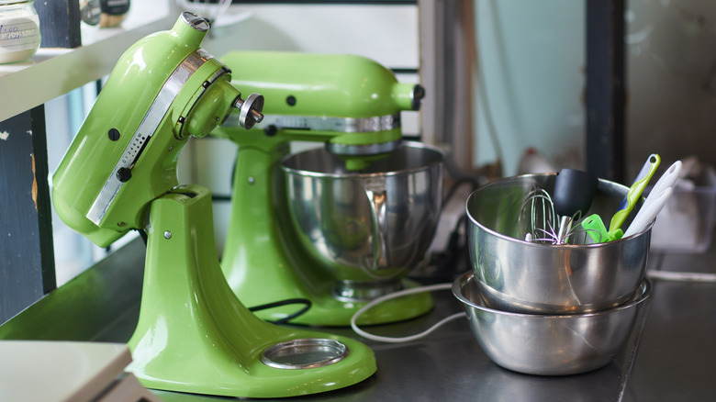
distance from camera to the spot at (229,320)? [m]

1.71 m

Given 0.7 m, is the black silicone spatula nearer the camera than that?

no

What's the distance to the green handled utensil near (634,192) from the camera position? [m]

1.69 m

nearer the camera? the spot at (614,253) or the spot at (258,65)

the spot at (614,253)

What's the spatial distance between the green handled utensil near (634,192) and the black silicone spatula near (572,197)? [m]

0.08 m

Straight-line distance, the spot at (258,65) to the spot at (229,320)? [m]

0.37 m

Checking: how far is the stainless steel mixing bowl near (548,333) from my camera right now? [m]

1.65 m

